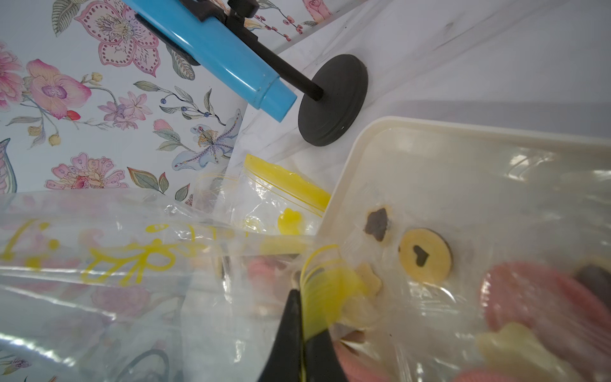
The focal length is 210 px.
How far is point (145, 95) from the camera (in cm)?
52.2
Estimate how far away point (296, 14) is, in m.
0.408
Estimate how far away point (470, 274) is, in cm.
12.1
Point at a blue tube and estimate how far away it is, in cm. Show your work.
Pixel: (207, 40)
Edge pixels: (200, 63), (227, 29)
Size in the image = √((227 - 200)² + (63 - 29)²) = 43 px
Real size ≈ 3.0 cm
Distance from the camera = focal length · real size / size in the image = 210 · 3.0 / 43 = 14.7 cm
